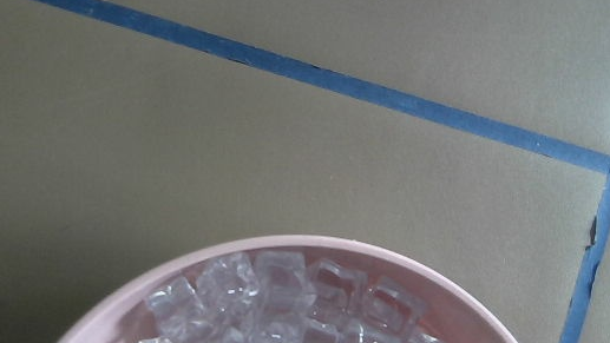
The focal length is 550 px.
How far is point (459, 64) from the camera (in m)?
0.284
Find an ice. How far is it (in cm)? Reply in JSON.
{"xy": [393, 310], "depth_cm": 23.5}
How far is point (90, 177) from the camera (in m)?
0.272
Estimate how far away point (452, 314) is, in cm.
21.7
